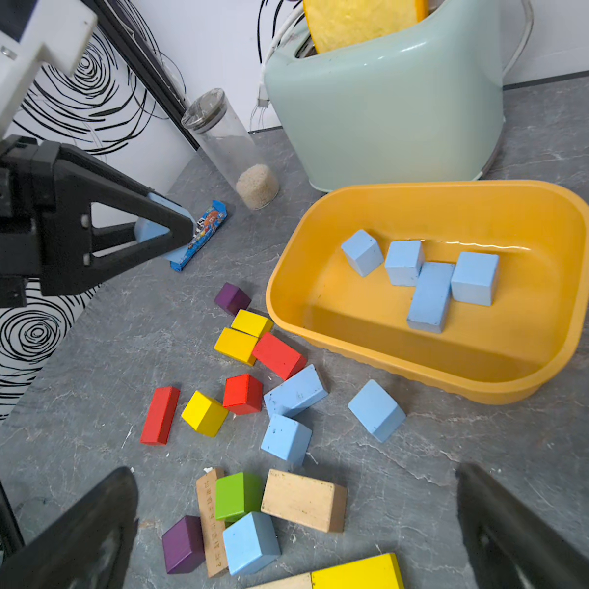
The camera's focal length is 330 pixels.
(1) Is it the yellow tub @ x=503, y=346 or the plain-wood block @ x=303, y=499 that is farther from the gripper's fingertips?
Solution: the yellow tub
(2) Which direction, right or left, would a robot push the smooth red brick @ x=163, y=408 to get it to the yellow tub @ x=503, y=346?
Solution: right
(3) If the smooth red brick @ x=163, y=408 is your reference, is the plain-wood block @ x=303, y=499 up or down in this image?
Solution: down
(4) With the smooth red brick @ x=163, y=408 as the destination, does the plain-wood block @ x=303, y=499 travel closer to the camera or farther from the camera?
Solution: farther
